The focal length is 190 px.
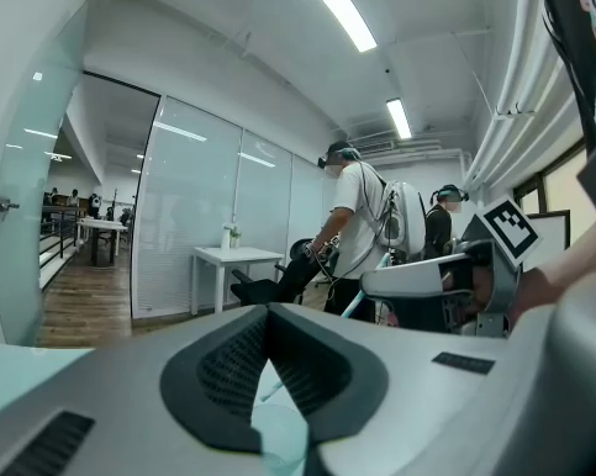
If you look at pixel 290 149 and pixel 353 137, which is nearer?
pixel 290 149

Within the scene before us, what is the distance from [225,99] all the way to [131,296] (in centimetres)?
250.3

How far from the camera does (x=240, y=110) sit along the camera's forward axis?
2.043 m

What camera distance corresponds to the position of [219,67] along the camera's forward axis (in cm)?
165.7

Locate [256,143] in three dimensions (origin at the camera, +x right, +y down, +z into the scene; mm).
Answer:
(-556, -1295, 2296)

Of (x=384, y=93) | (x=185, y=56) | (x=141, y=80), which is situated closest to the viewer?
(x=141, y=80)

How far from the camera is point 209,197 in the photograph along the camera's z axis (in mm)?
1858

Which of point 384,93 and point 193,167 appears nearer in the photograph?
point 193,167

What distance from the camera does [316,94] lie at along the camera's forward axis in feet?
8.824

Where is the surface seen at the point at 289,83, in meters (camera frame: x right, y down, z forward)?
(-0.064, -2.543, 2.453)

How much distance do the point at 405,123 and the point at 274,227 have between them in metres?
2.641

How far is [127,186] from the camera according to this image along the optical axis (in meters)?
1.487

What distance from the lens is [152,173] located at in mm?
1348

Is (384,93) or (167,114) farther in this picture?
(384,93)

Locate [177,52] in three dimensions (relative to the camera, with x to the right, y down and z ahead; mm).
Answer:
(-1321, -2100, 1203)

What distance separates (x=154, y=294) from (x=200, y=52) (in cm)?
289.1

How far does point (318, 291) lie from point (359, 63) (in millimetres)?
3679

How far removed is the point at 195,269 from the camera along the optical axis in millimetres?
1721

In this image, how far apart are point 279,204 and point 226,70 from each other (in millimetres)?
2064

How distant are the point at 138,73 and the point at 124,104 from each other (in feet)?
1.193

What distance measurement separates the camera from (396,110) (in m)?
2.179

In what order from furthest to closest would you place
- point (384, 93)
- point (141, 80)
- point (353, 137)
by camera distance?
point (353, 137), point (384, 93), point (141, 80)

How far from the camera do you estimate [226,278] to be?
2.084 m
